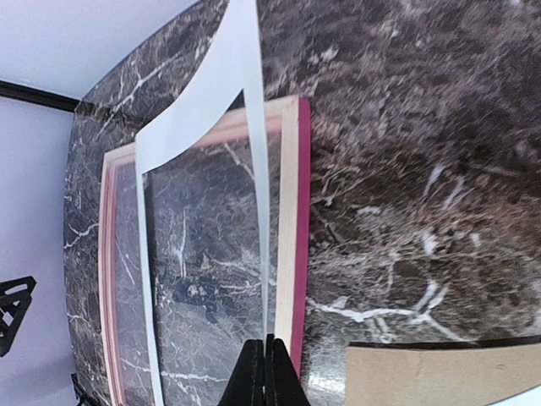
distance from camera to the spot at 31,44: 37.4 centimetres.
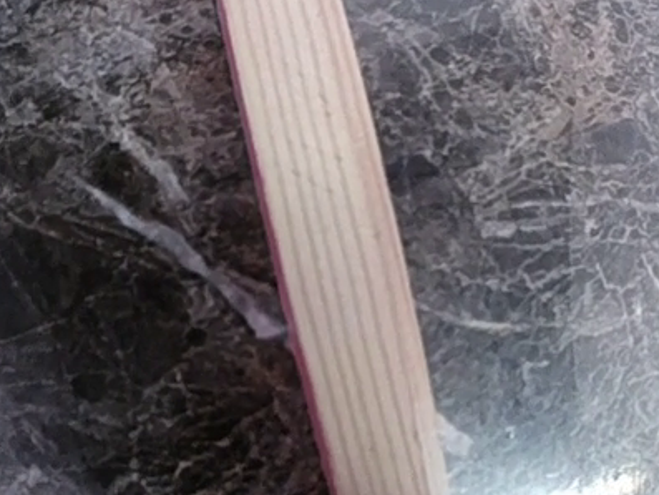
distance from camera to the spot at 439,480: 9.7 centimetres.
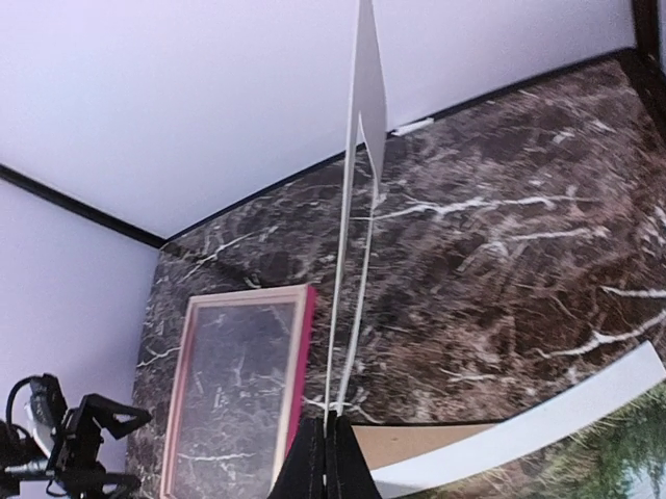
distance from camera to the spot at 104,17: 34.6 centimetres.
